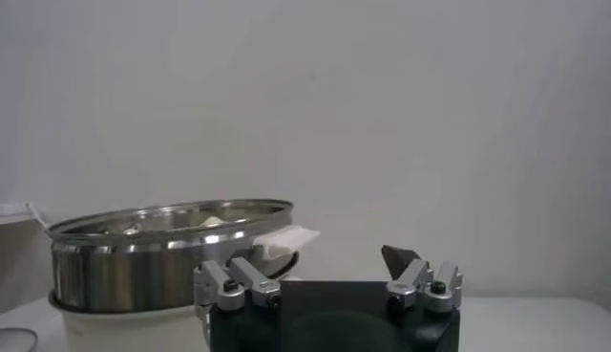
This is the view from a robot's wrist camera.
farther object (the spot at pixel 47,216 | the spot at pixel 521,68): The spot at pixel 47,216
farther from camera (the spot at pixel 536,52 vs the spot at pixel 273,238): The spot at pixel 536,52
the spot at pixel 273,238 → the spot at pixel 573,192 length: 57.2cm
